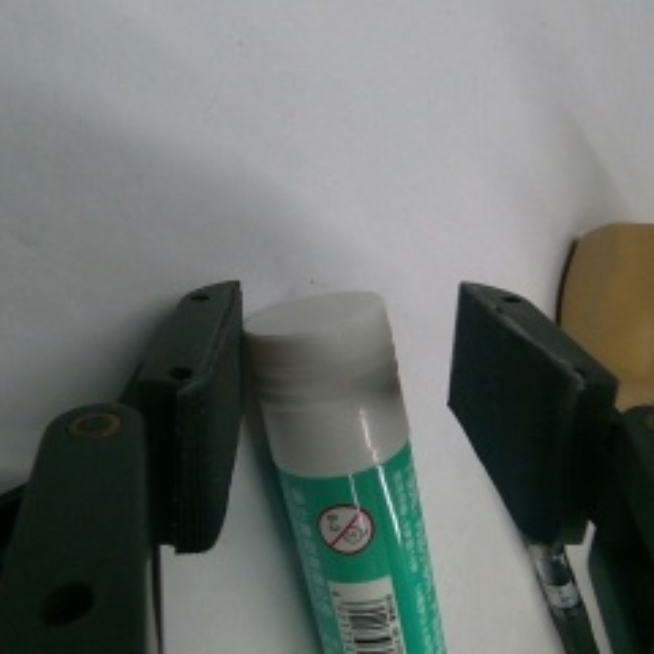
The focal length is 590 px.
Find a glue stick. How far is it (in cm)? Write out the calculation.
Pixel: (322, 350)
Endpoints: (285, 493), (414, 467)
Size in pixels = sqrt((414 - 285)**2 + (493 - 467)**2) = 132 px
Real size ~ 2.2 cm
Distance from the camera = focal length * real size / size in pixels = 590 * 2.2 / 132 = 9.8 cm
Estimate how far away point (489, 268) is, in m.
0.179
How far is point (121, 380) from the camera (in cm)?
9.4
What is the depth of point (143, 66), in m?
0.095
